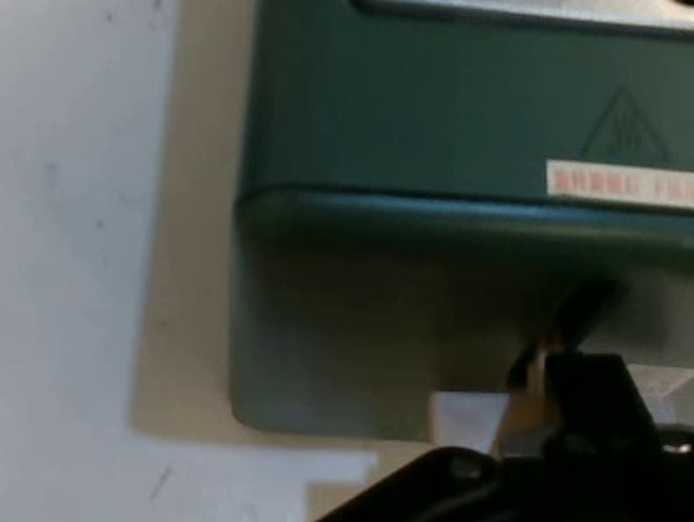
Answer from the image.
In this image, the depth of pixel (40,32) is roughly 0.347 metres.
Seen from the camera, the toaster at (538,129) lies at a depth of 0.170 metres.
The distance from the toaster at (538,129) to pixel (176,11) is 0.213 metres.
